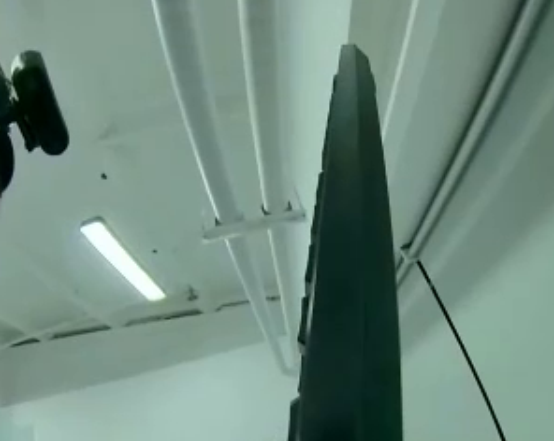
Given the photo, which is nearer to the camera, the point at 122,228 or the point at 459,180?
the point at 459,180

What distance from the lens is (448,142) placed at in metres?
0.818

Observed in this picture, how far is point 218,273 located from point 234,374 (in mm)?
1153

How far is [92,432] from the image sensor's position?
7.183 feet

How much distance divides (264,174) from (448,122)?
0.640 m

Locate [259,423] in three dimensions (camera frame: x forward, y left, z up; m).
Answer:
(2.369, 0.241, -2.005)

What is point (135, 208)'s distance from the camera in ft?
7.871

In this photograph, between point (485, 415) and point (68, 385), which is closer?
point (485, 415)

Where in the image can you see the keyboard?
(349, 288)

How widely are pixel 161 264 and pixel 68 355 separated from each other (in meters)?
1.729

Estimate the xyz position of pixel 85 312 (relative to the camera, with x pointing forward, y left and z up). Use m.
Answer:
(2.958, 2.293, -0.949)

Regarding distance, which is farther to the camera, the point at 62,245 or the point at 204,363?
the point at 204,363

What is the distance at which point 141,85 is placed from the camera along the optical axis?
5.955ft

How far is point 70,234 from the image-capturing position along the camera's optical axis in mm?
2316

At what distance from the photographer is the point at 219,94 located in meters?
1.845

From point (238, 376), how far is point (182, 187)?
2.029 meters

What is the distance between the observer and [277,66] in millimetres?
821

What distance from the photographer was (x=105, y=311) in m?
2.926
